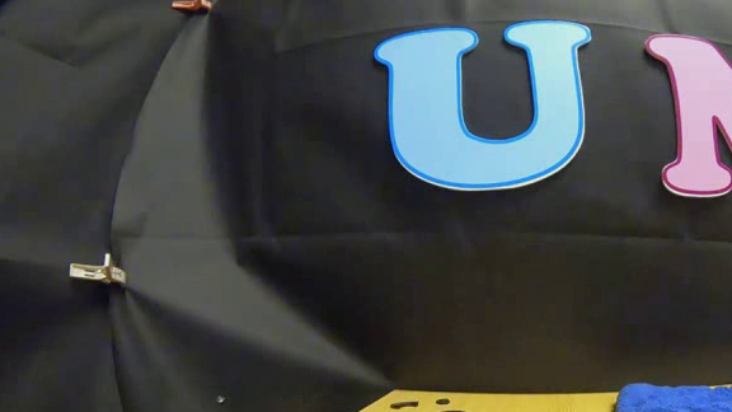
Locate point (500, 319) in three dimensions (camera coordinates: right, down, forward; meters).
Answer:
(0.202, 0.195, 0.570)

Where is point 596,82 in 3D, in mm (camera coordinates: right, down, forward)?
(325, -238, 530)

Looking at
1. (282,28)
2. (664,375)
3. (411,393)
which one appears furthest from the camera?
(282,28)

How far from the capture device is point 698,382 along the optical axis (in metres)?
0.429

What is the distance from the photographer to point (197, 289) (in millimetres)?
596

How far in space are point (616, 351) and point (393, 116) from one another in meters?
0.544

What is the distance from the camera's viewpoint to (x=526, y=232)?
0.556 m

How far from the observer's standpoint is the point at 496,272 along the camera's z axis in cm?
57.2

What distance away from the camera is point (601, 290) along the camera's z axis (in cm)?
51.0

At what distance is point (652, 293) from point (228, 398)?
0.701 metres

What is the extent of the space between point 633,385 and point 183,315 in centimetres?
71.8

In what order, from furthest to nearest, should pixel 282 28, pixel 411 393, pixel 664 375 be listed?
pixel 282 28
pixel 411 393
pixel 664 375

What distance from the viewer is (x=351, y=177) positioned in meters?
0.647

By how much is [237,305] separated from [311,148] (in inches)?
12.09

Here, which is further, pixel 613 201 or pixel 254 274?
pixel 254 274

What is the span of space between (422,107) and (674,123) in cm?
38.4

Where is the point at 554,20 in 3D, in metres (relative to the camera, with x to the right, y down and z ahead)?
(0.269, -0.368, 0.562)

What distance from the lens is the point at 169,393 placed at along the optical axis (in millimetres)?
519

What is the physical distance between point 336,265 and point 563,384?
43.2cm

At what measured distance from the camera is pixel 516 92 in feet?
1.866

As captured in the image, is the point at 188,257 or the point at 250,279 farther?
the point at 250,279

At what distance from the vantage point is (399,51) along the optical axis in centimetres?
63.3

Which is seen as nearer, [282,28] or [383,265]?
[383,265]
